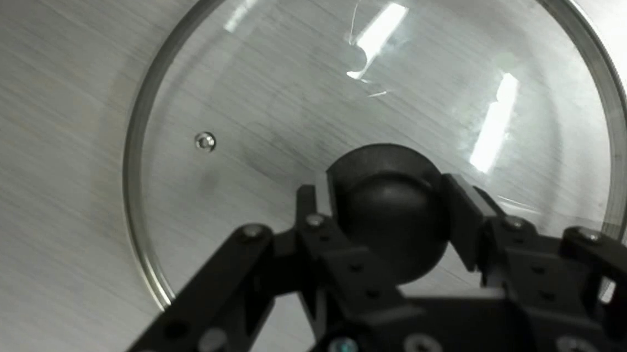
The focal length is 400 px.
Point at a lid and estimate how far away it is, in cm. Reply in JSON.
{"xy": [339, 53], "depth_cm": 21.6}
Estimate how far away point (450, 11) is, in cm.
21.0
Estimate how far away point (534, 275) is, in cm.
9.5
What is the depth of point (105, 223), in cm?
24.2
